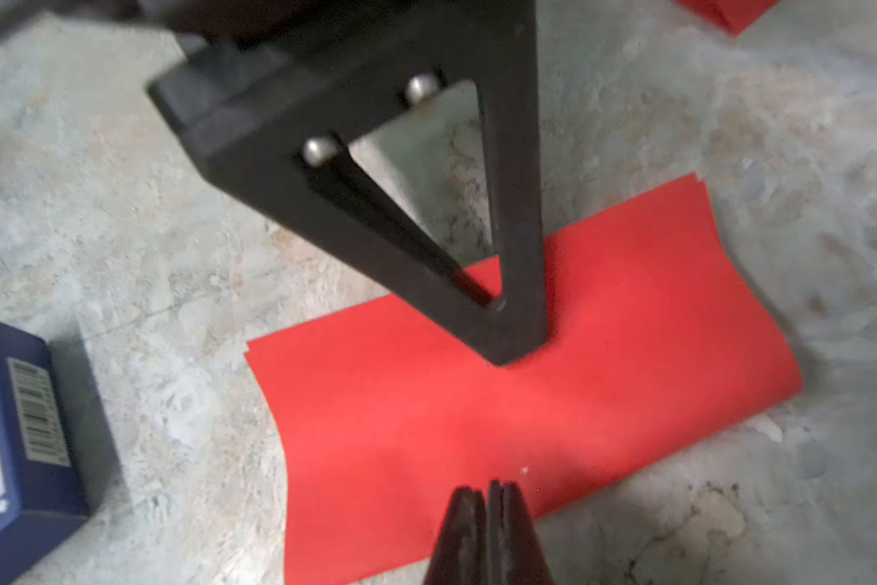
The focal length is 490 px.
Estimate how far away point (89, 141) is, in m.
0.201
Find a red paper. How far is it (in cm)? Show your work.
Pixel: (663, 360)
Endpoints: (288, 469), (751, 293)
Size in the image = sqrt((751 - 288)^2 + (469 - 293)^2) = 495 px
Real size ≈ 11.9 cm
Depth = focal length * real size / size in the image = 490 * 11.9 / 495 = 11.8 cm
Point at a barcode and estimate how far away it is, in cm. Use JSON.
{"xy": [46, 448], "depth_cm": 12.6}
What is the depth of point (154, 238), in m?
0.169
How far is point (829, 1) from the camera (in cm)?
16.9
